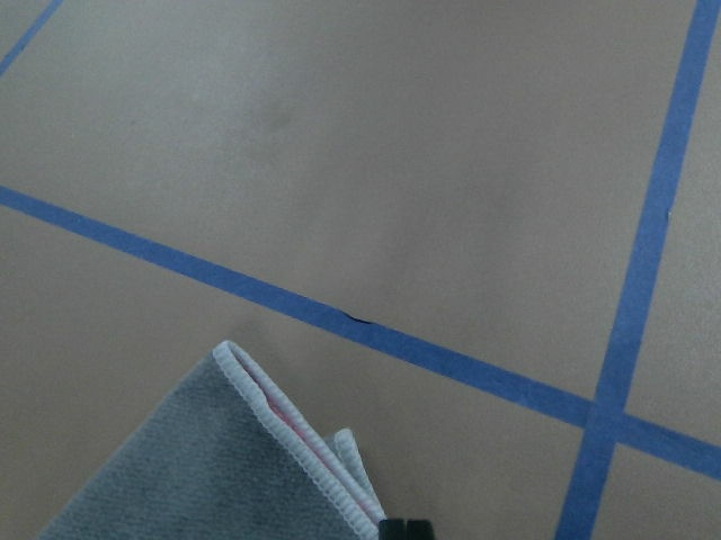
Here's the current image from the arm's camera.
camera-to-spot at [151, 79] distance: 0.306 m
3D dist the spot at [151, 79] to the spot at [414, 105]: 0.162 m
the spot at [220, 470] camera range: 0.183 m
